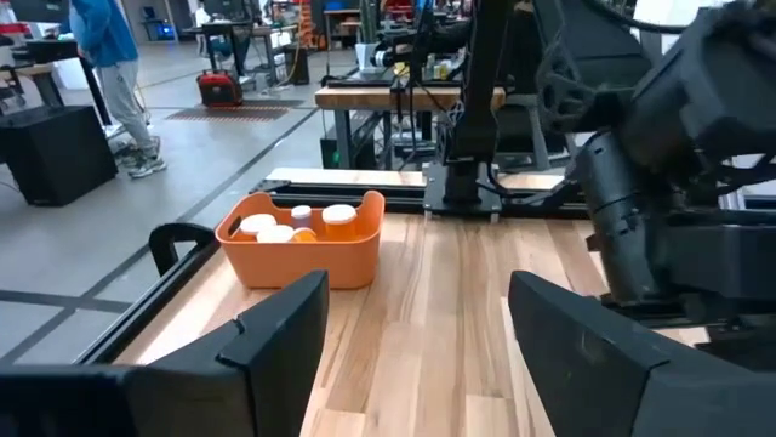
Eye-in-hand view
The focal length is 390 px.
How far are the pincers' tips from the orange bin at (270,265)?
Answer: 39.1 cm
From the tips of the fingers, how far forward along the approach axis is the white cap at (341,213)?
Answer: 40.7 cm
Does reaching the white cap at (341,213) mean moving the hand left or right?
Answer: left
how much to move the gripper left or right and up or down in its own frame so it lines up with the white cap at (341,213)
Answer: 7.8 cm left; 11.5 cm down
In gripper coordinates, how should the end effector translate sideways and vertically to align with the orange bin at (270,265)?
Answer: 15.4 cm left; 15.3 cm down
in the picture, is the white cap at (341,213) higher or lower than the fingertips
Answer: higher
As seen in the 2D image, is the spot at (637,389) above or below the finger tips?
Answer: below
